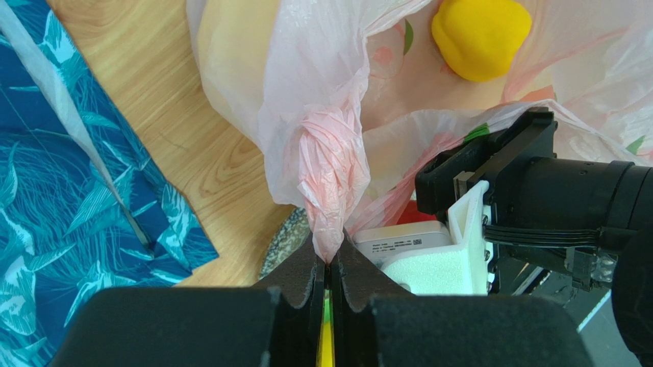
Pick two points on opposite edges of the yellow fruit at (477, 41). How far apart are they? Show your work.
Physical size: about 8.5 cm
Opposite edges: (434, 41), (524, 41)
Apparent size = 524 - 434 = 90 px
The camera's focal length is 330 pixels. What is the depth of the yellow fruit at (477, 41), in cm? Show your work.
Depth = focal length * physical size / apparent size = 330 * 8.5 / 90 = 31.2 cm
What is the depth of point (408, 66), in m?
0.358
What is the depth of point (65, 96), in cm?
26.2
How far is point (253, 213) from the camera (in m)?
0.334
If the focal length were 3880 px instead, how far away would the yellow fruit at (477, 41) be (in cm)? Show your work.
Depth = focal length * physical size / apparent size = 3880 * 8.5 / 90 = 366.4 cm
